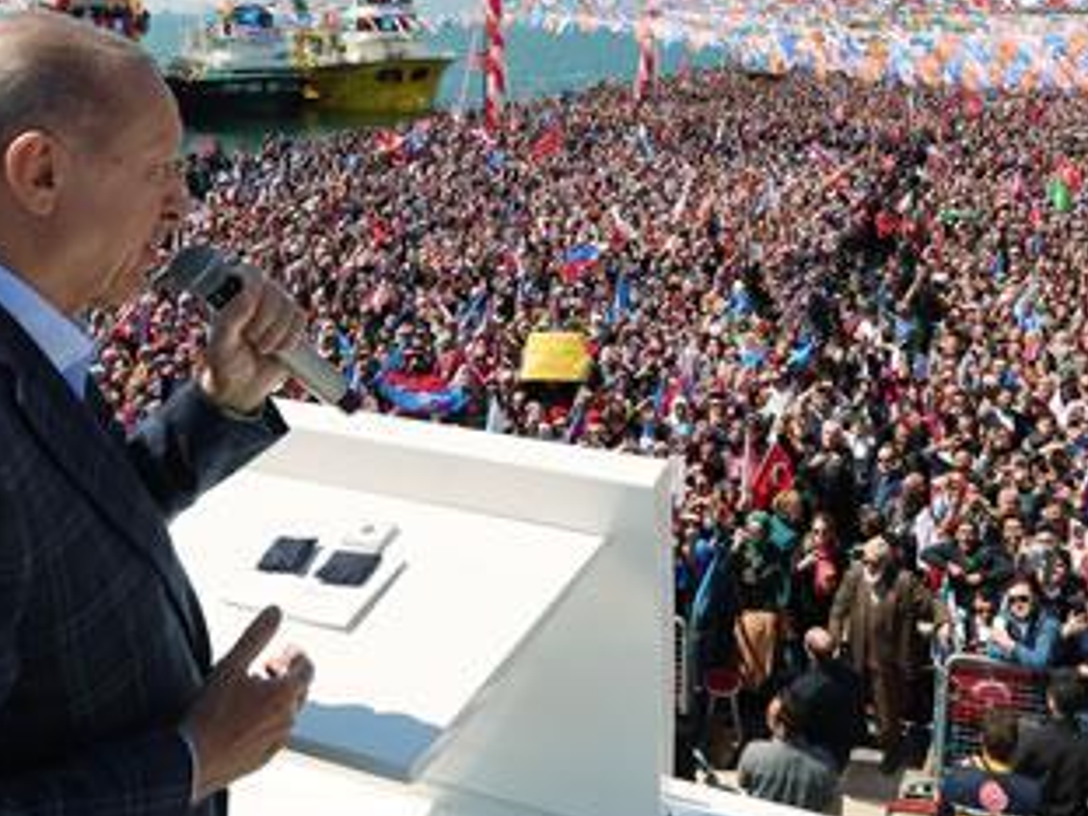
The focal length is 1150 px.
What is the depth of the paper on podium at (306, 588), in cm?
207.6
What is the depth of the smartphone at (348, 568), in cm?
213.8
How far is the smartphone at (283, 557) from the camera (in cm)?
217.6
